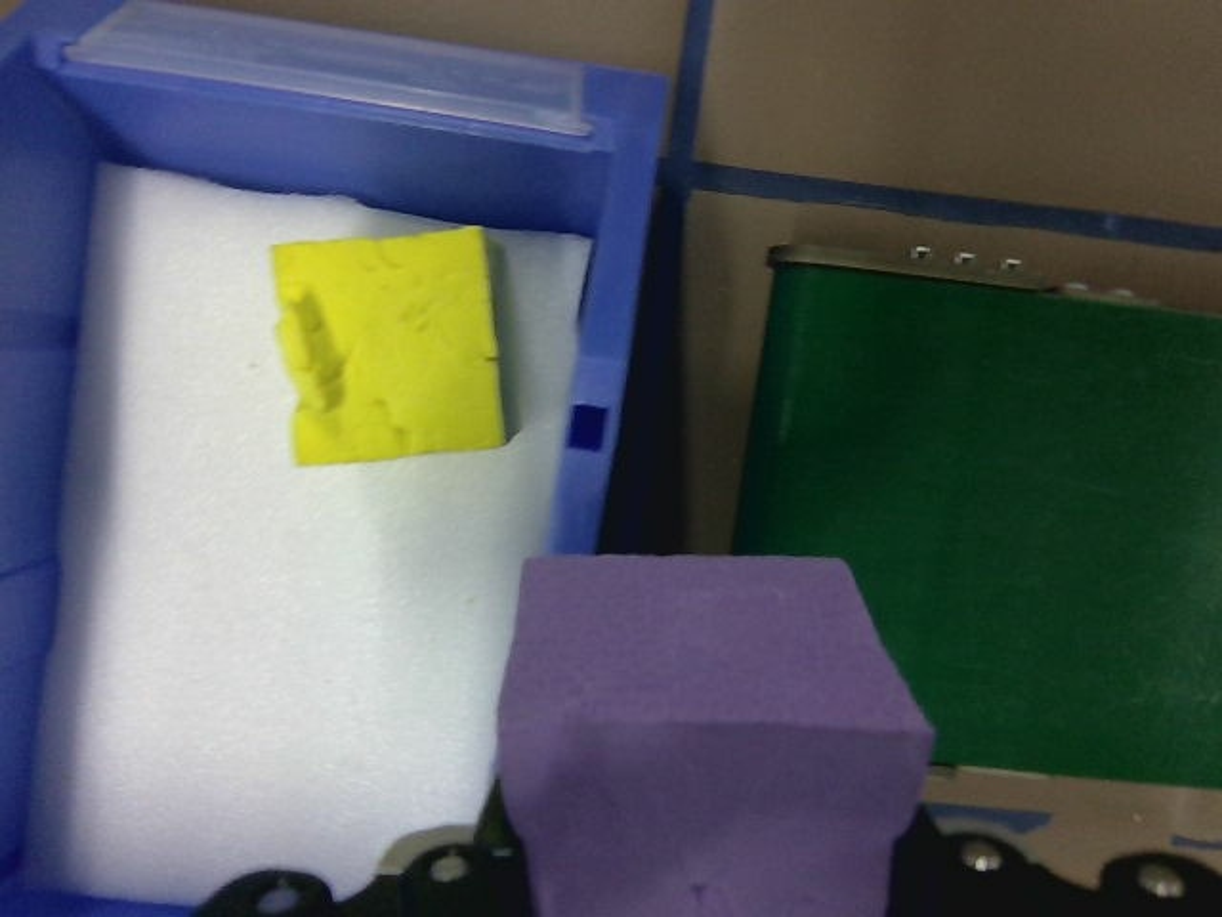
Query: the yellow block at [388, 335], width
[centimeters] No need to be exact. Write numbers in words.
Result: six centimetres
